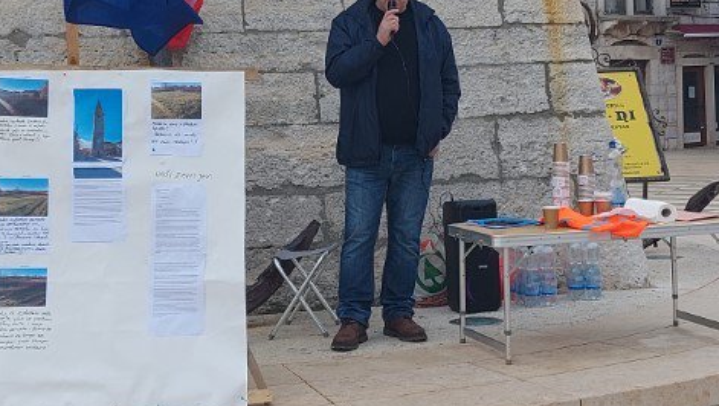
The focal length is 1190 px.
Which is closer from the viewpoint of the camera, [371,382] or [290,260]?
[371,382]

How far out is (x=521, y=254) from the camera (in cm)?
684

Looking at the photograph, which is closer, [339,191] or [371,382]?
[371,382]

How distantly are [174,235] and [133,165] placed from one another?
0.32 metres

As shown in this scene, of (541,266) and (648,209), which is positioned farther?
(541,266)

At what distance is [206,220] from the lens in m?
4.72

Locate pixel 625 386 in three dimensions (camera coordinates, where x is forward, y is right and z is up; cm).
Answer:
(473, 105, -72)

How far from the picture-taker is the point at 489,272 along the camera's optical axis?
657 centimetres

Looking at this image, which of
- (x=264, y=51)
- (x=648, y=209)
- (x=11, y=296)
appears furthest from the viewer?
(x=264, y=51)

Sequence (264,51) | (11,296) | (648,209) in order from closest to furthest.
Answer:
(11,296) → (648,209) → (264,51)

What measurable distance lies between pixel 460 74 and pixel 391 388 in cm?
266

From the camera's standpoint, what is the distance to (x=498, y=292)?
660 cm

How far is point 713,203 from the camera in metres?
14.6

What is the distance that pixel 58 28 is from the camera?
21.5 feet

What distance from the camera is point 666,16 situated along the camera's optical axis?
31.5 metres

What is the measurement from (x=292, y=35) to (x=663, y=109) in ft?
87.0

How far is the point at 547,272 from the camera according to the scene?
6.82m

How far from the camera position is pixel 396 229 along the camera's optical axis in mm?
5876

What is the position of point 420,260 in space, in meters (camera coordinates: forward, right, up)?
(6.84, 0.35, -0.33)

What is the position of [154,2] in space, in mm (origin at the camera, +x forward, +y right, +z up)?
(5969, -1032, 1013)

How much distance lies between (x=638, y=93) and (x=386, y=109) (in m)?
3.99

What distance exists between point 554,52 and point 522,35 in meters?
0.22

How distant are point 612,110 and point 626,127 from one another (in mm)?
165
